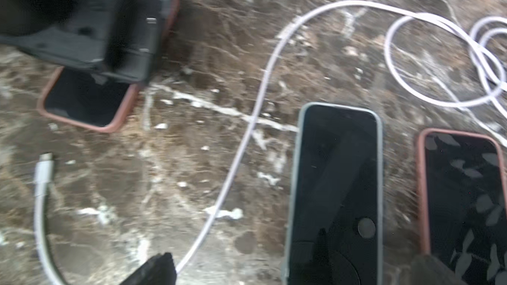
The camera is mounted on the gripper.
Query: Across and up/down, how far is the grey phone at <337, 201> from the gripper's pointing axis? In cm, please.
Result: Move 3.8cm right and 5.8cm down.
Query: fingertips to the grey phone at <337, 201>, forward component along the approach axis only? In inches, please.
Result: About 3.7in, forward only.
